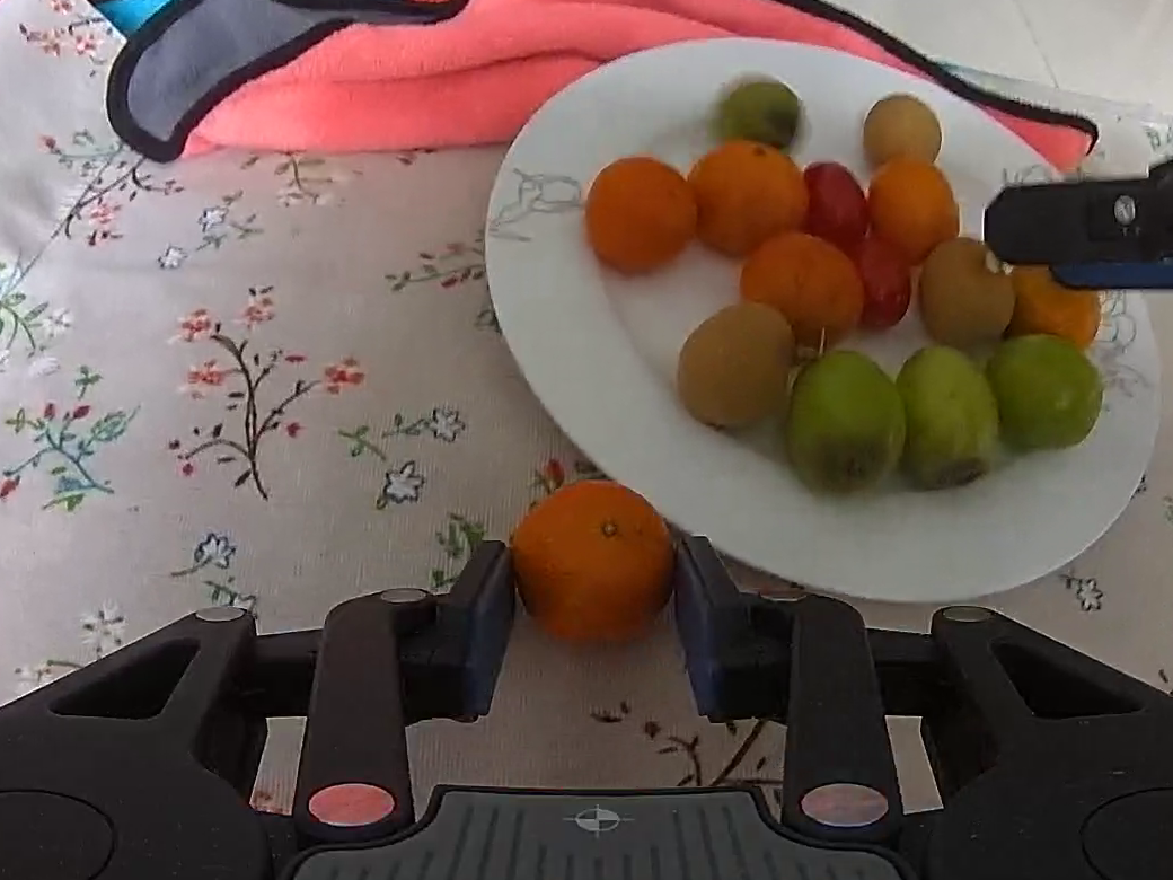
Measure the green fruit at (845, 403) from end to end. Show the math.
Real size ≈ 3.2 cm
Endpoints: (845, 350), (845, 492)
Size in pixels = 492 − 350 = 142 px
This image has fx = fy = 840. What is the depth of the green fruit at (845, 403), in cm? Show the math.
Depth = focal length × real size ÷ size in pixels = 840 × 3.2 ÷ 142 = 18.9 cm
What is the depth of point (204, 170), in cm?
24.9
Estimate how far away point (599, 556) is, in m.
0.136
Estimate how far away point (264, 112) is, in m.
0.241
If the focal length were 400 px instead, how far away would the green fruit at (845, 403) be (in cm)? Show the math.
Depth = focal length × real size ÷ size in pixels = 400 × 3.2 ÷ 142 = 9.0 cm
